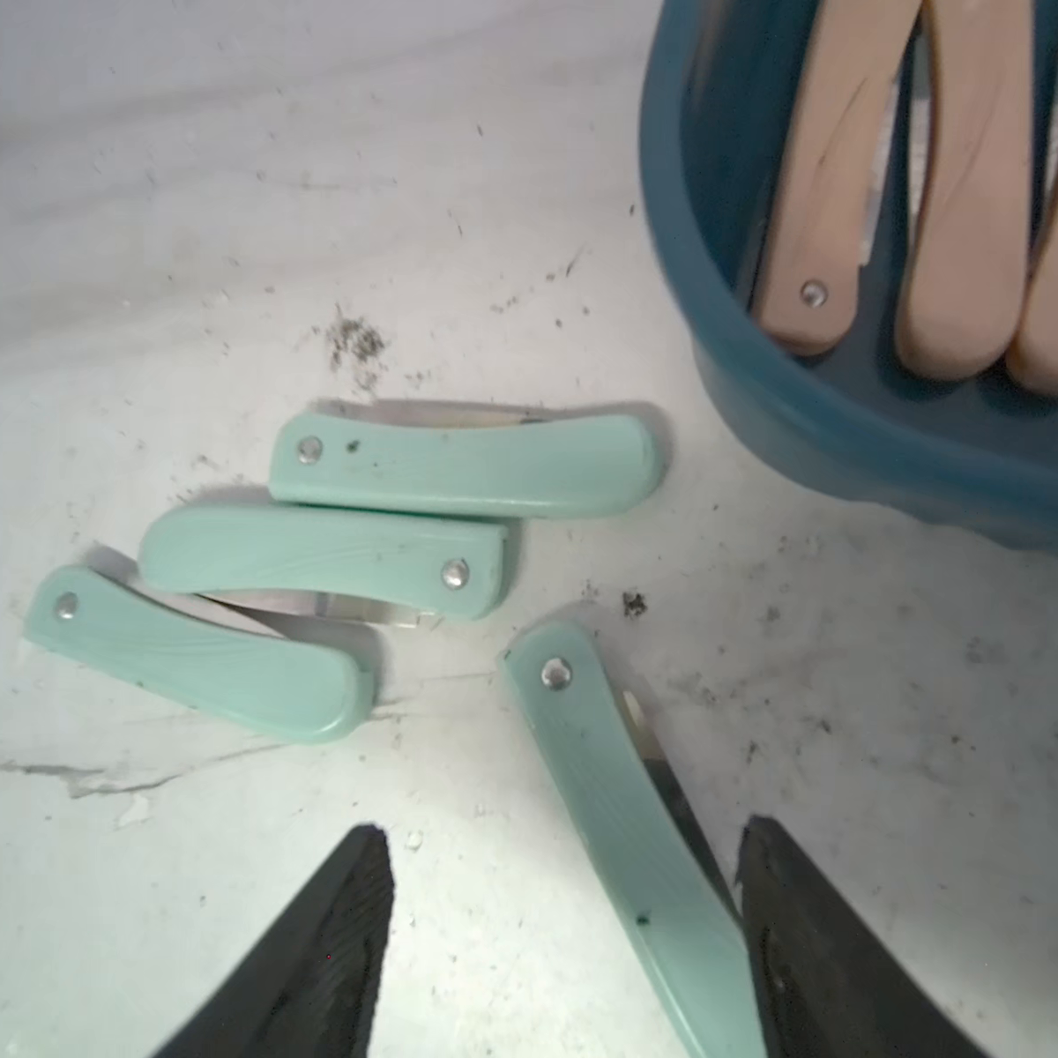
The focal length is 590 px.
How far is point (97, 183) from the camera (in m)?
0.183
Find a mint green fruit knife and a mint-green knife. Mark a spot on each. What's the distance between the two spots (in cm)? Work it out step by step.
Mint green fruit knife: at (369, 567), depth ≈ 14.3 cm
Mint-green knife: at (422, 465), depth ≈ 14.2 cm
Offset across the image ≈ 2.6 cm
Depth offset = 14.3 - 14.2 = 0.1 cm
Distance = √(offset across the image² + depth offset²) = √(2.6² + 0.1²) = 2.6 cm
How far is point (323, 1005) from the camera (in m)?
0.073
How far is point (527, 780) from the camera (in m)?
0.134
